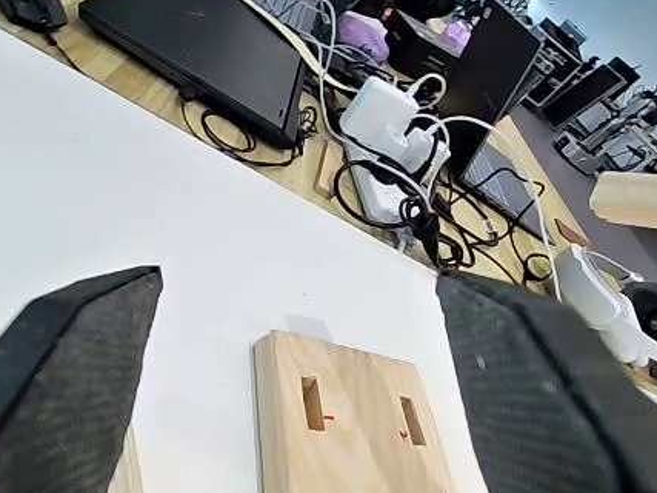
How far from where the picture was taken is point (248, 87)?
0.563m

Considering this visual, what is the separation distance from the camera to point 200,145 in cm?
45.4

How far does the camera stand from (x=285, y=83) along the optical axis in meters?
0.635

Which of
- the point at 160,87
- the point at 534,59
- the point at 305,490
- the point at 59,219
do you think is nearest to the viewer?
the point at 305,490

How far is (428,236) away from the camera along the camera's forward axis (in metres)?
0.566

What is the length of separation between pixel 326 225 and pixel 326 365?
0.659ft

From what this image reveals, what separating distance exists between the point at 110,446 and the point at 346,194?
524mm

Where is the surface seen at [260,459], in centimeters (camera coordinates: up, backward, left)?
(-12.9, -27.4, 4.1)

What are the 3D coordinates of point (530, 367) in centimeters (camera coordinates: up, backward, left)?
(-1.6, -6.4, -2.7)

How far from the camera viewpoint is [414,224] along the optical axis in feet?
1.851

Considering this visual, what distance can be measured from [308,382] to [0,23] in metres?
0.410

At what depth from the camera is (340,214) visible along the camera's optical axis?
0.546 metres

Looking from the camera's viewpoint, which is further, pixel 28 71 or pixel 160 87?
pixel 160 87

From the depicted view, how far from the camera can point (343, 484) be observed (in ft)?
0.881

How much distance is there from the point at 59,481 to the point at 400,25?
1299 mm

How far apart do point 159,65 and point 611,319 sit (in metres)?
0.682

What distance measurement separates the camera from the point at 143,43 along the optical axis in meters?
0.488

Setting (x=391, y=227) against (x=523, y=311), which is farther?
(x=391, y=227)

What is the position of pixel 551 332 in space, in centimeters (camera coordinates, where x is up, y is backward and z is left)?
(-1.2, -6.6, -3.1)

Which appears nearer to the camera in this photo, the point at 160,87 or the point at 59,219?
the point at 59,219

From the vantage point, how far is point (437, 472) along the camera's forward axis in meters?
0.322

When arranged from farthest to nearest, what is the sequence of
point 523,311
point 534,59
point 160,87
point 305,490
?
point 534,59, point 160,87, point 305,490, point 523,311

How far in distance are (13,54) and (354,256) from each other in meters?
0.349
